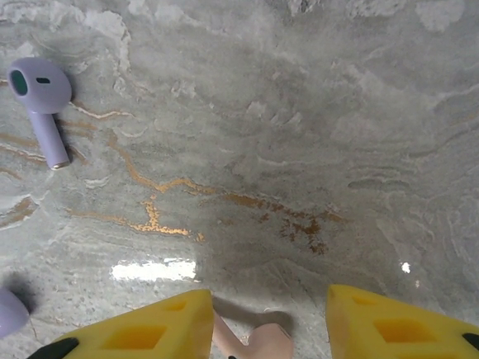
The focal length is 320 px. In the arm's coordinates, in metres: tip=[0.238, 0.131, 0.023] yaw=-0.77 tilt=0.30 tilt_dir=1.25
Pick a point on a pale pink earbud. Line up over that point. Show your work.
Pale pink earbud: pixel (267, 355)
Where the gripper would land: (273, 282)
Error right in the image ≈ -0.002 m
Error up in the image ≈ -0.023 m
Image right, in the arm's axes = (cos(yaw), sin(yaw)) = (cos(-0.77), sin(-0.77)) = (0.718, -0.696)
Image up, in the arm's axes = (-sin(yaw), cos(yaw)) = (0.696, 0.718)
Move = error right · image right + error up · image up = -0.002 · (0.718, -0.696) + (-0.023) · (0.696, 0.718) = (-0.017, -0.015) m
Goal = tip + move = (0.238, 0.131) + (-0.017, -0.015) = (0.221, 0.116) m
Length of the move = √((-0.017)² + (-0.015)²) = 0.023 m
Lined up before moving (within 0.02 m)? 0.023 ≥ 0.02, so no
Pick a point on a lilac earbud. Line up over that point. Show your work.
Lilac earbud: pixel (39, 84)
Where the gripper would land: (273, 282)
Error right in the image ≈ -0.062 m
Error up in the image ≈ 0.062 m
Image right, in the arm's axes = (cos(yaw), sin(yaw)) = (cos(-0.77), sin(-0.77)) = (0.718, -0.696)
Image up, in the arm's axes = (-sin(yaw), cos(yaw)) = (0.696, 0.718)
Move = error right · image right + error up · image up = -0.062 · (0.718, -0.696) + 0.062 · (0.696, 0.718) = (-0.001, 0.088) m
Goal = tip + move = (0.238, 0.131) + (-0.001, 0.088) = (0.237, 0.219) m
Length of the move = √((-0.001)² + 0.088²) = 0.088 m
Lined up before moving (within 0.02 m)? 0.088 ≥ 0.02, so no
